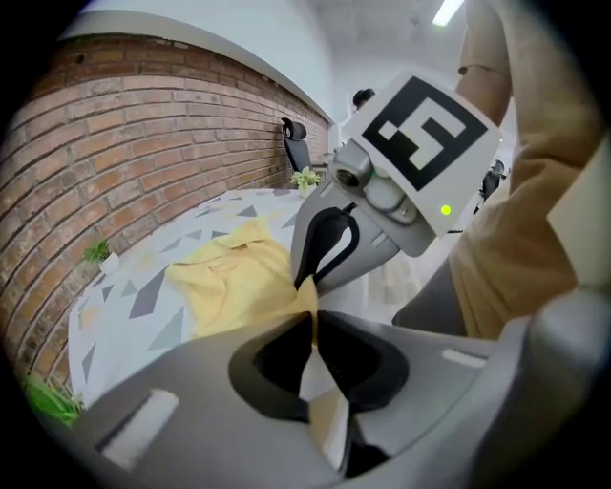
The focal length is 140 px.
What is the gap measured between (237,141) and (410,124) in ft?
2.655

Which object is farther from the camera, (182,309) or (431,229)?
(182,309)

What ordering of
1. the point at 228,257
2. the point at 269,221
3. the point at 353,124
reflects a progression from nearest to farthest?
1. the point at 353,124
2. the point at 228,257
3. the point at 269,221

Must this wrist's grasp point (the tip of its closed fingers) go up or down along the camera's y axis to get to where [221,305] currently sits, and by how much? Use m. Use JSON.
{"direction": "down", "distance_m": 0.025}

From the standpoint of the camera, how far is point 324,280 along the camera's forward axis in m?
0.134

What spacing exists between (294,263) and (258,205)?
34.1cm

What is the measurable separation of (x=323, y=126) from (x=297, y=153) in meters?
1.540

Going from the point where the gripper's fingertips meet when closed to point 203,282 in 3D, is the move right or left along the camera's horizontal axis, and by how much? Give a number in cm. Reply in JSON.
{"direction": "left", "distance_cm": 15.8}

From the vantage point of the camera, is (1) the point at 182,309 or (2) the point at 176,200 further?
(2) the point at 176,200

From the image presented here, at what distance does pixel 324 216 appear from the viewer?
0.134 metres

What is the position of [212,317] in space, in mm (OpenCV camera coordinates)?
(-114, 90, 142)

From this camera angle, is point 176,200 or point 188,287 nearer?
point 188,287

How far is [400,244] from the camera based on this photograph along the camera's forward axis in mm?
107

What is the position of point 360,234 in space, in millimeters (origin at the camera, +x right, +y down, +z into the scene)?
(47, -7, 121)

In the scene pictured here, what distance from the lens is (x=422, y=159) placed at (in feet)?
0.227

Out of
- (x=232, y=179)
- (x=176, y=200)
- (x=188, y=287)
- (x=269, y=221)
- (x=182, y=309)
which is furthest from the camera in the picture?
(x=232, y=179)

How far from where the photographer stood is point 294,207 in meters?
0.396

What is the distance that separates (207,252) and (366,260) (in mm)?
259

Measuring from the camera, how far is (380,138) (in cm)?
8.3

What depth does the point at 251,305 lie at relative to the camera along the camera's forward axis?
0.513ft

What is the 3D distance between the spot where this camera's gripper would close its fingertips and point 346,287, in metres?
0.082

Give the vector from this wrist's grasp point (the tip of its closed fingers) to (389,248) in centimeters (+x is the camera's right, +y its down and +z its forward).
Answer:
(6.2, -4.8, 0.3)

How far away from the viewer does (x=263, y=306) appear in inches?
6.15

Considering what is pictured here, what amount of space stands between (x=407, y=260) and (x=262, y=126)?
164.7 centimetres

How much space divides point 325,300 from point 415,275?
1.346 meters

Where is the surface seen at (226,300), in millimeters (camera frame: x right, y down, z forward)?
(-102, 73, 161)

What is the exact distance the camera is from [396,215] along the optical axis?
10.3 cm
